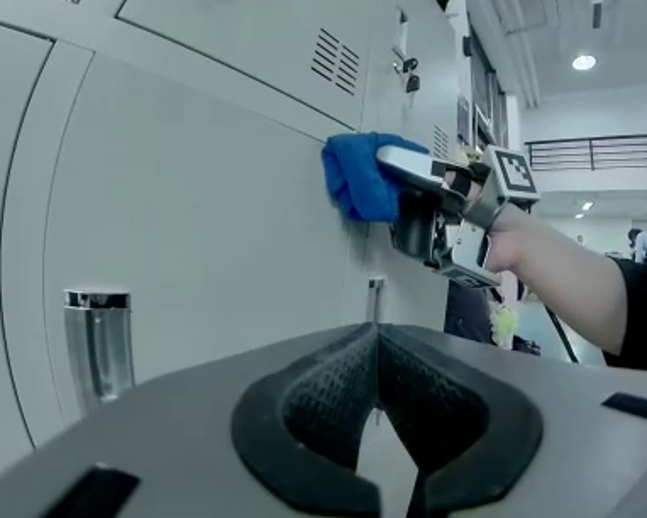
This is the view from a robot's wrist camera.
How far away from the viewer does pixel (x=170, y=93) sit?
5.9 in
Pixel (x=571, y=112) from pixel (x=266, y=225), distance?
250.5 in
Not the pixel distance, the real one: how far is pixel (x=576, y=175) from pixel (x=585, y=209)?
43.9 in
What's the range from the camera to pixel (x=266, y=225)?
8.8 in
